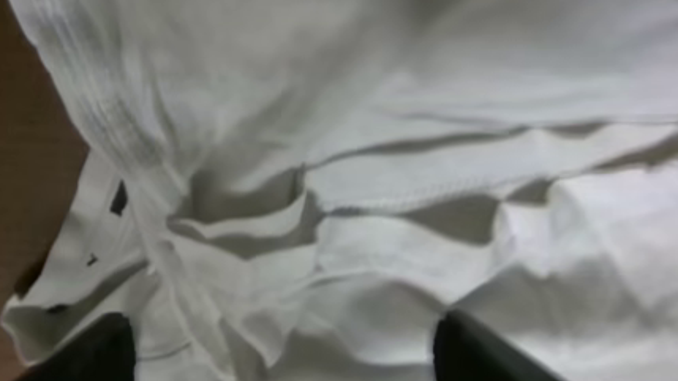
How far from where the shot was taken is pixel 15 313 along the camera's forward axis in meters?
0.187

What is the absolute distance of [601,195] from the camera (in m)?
0.159

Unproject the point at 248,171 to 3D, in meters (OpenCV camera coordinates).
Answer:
(-0.026, -0.006, 0.148)

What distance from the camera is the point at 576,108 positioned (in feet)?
0.472

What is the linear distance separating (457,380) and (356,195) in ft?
0.236

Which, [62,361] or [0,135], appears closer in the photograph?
[62,361]

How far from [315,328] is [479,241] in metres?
0.058

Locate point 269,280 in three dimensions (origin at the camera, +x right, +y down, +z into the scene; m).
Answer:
(-0.021, 0.027, 0.155)

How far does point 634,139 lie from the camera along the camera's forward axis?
6.23 inches

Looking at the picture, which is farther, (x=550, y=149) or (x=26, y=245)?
(x=26, y=245)

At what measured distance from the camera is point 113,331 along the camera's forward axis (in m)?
0.088

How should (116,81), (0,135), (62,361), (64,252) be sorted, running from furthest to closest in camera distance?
(64,252) → (0,135) → (116,81) → (62,361)

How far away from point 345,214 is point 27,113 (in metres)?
0.106

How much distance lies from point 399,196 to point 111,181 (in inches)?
3.71

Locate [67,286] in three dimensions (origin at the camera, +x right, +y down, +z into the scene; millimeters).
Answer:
(-102, 36, 185)

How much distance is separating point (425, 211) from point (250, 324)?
0.210ft

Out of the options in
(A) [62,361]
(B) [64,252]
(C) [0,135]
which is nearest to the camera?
(A) [62,361]

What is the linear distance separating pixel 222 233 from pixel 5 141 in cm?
8.2

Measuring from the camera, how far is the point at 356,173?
0.152m

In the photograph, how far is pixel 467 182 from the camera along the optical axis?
6.18 inches

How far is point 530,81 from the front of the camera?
0.141m

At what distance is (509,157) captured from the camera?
0.150 metres

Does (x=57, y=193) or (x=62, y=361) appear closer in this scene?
(x=62, y=361)
